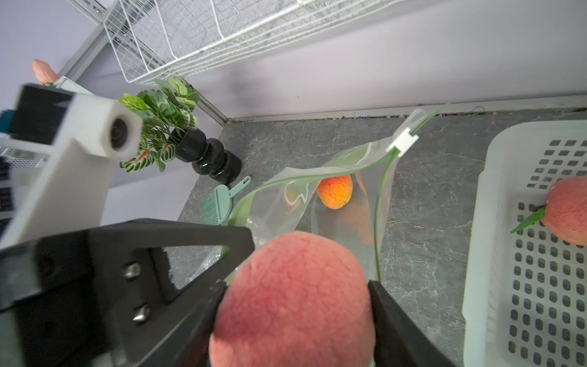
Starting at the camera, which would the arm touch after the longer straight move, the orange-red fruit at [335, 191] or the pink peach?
The orange-red fruit
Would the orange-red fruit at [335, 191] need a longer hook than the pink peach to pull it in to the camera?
Yes
